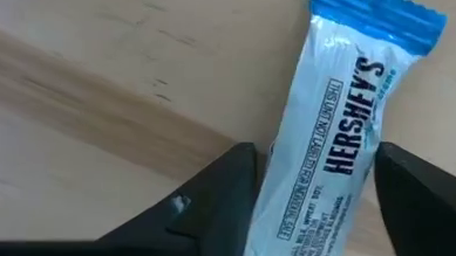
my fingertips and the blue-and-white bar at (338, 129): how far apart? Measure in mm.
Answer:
~18 millimeters
